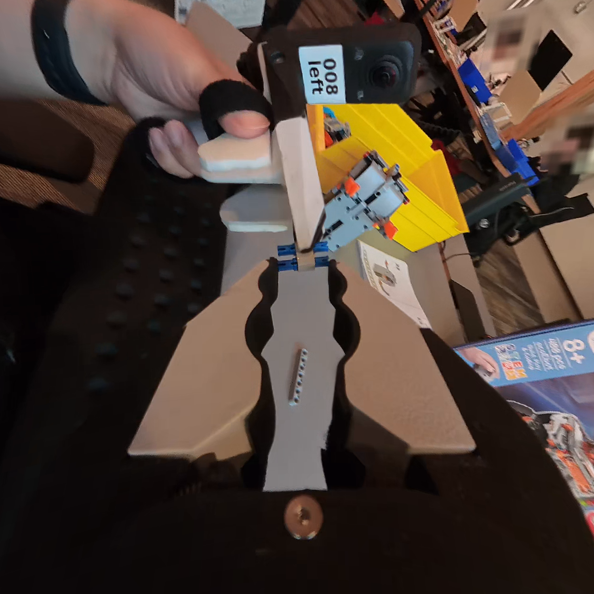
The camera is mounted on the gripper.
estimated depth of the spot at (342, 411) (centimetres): 7.3
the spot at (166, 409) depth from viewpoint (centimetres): 7.3
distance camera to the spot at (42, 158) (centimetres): 33.7
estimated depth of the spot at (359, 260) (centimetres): 47.4
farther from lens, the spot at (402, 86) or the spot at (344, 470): spot at (344, 470)
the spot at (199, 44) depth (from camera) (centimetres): 19.3
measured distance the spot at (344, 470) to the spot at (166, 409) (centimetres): 26.8
